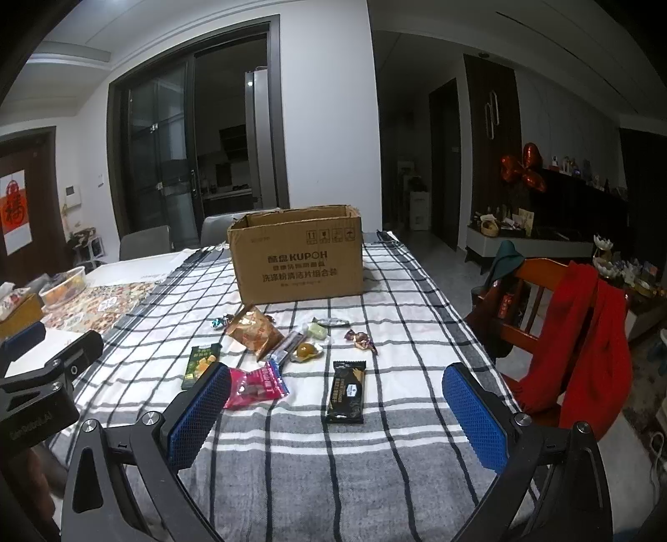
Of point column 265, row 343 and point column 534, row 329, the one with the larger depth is point column 534, row 329.
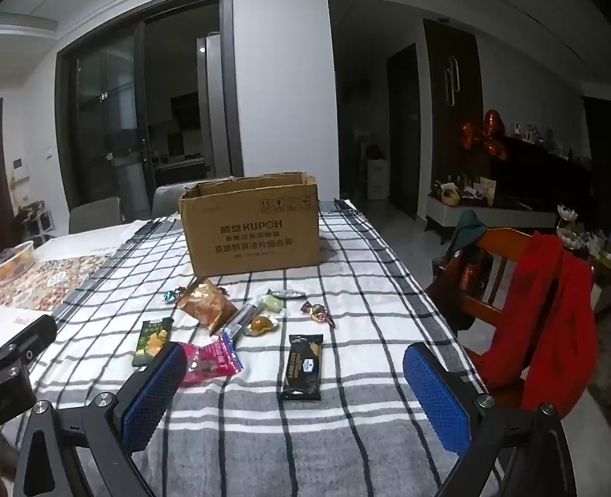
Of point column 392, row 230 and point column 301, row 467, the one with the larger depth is point column 392, row 230.
